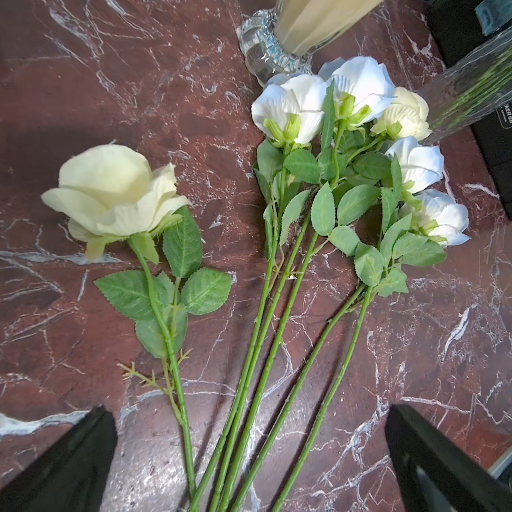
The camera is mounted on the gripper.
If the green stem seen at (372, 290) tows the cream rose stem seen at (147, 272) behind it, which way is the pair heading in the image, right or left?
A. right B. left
A.
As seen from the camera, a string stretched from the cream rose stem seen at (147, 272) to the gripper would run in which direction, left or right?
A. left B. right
B.
